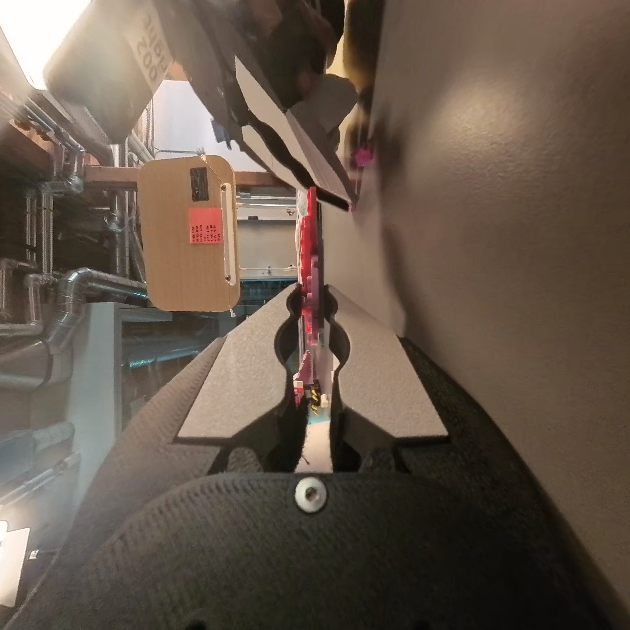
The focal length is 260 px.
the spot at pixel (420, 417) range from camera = 2.7 inches
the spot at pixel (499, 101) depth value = 2.6 inches
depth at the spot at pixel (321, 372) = 14.2 inches
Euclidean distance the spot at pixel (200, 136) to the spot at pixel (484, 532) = 239.9 inches
